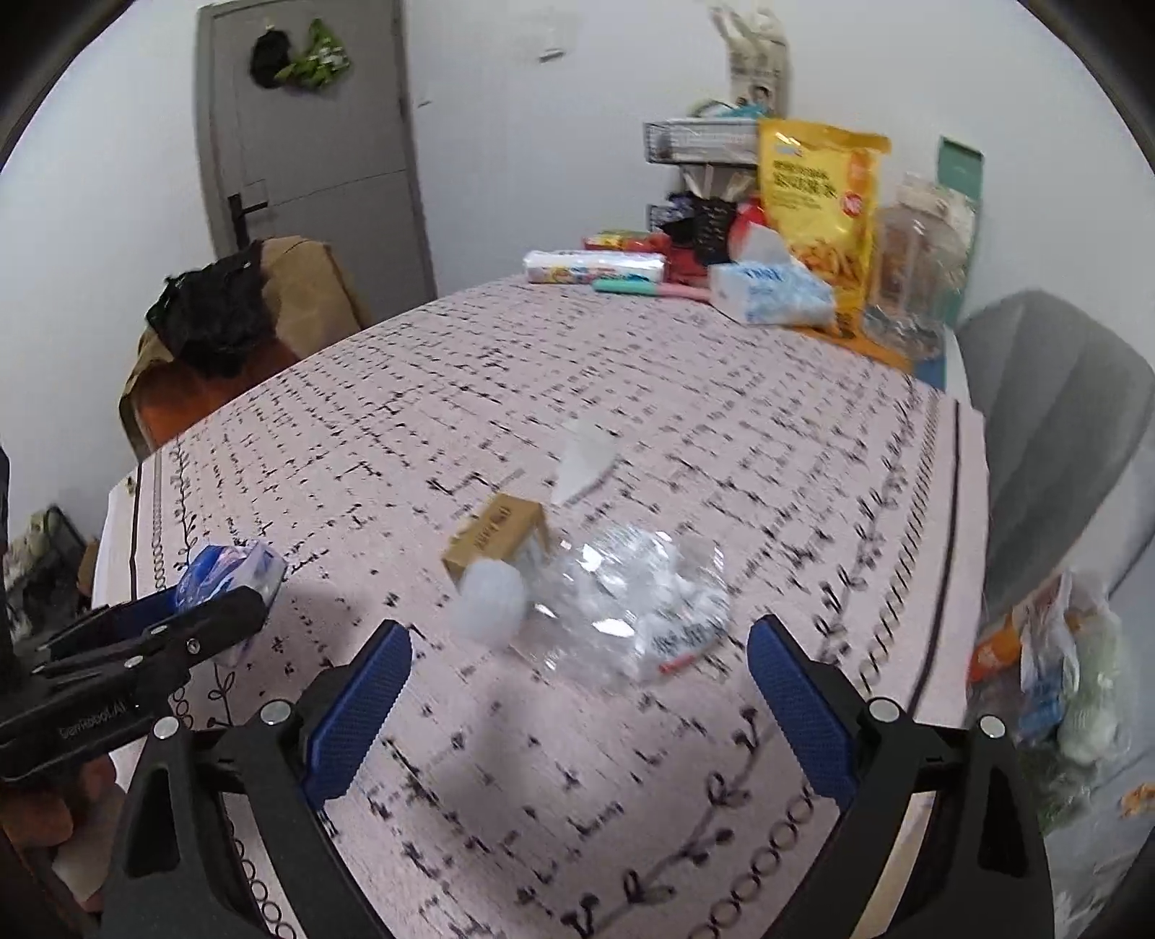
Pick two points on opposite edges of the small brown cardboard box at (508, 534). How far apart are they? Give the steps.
Real size ≈ 4.2 cm
Opposite edges: (452, 540), (547, 531)
Apparent size = sqrt((547 - 452)^2 + (540 - 531)^2) = 95 px
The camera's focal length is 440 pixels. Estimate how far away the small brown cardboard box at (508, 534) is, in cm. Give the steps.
Distance from the camera = focal length * real size / apparent size = 440 * 4.2 / 95 = 19.5 cm
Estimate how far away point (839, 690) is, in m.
0.074
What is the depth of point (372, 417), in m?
0.330
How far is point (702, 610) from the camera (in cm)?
16.2
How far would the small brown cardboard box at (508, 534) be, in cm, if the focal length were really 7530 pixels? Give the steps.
Distance from the camera = focal length * real size / apparent size = 7530 * 4.2 / 95 = 332.9 cm
